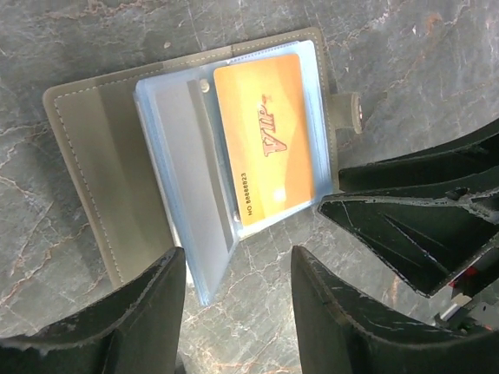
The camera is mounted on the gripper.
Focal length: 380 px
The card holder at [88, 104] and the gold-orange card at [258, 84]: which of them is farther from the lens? the gold-orange card
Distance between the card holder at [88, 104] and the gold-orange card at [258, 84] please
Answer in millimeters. 84 millimeters
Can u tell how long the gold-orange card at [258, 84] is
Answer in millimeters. 84 millimeters
